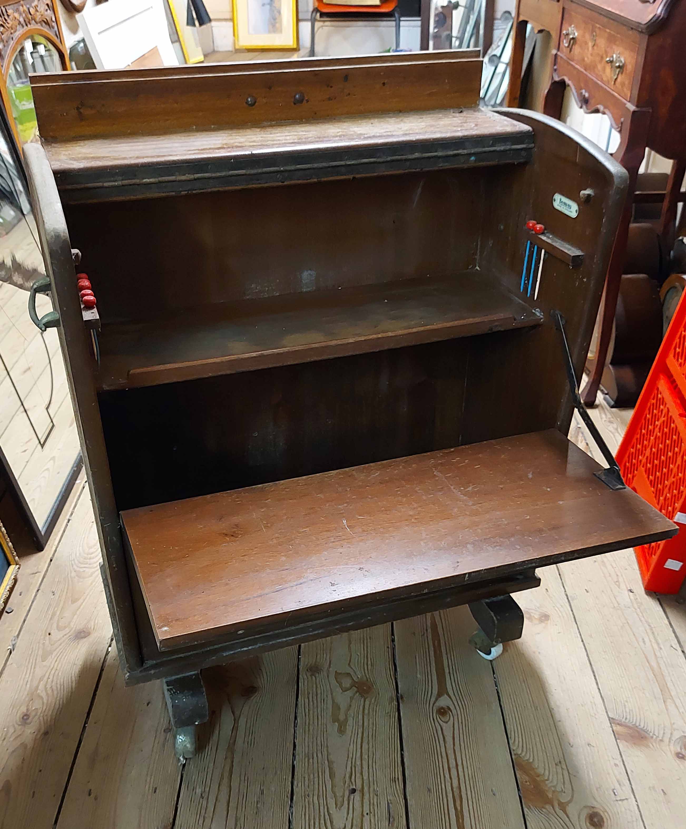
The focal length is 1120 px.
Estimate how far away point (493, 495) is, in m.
1.642
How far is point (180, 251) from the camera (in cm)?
175.8
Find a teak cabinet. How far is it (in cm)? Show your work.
Pixel: (325, 351)
Endpoints: (265, 67), (379, 619)
Size in pixels = sqrt((379 - 265)**2 + (619 - 67)**2) = 564 px
Actual size ~ 85.2 cm
Depth = focal length * actual size / size in pixels = 1120 * 85.2 / 564 = 169.2 cm
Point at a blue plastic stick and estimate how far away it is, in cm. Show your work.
Pixel: (532, 270)
Endpoints: (528, 296), (536, 245)
Size in pixels = sqrt((536 - 528)**2 + (296 - 245)**2) = 52 px
Actual size ~ 8.3 cm
Depth = focal length * actual size / size in pixels = 1120 * 8.3 / 52 = 178.8 cm
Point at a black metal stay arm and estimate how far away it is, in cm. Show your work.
Pixel: (578, 404)
Endpoints: (552, 310), (615, 487)
Size in pixels = sqrt((615 - 552)**2 + (487 - 310)**2) = 188 px
Actual size ~ 27.8 cm
Depth = focal length * actual size / size in pixels = 1120 * 27.8 / 188 = 165.6 cm
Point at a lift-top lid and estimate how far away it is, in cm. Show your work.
Pixel: (268, 122)
Endpoints: (40, 130), (524, 126)
Size in pixels = sqrt((524 - 40)**2 + (130 - 126)**2) = 484 px
Actual size ~ 69.8 cm
Depth = focal length * actual size / size in pixels = 1120 * 69.8 / 484 = 161.5 cm
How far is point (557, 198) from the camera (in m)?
1.680
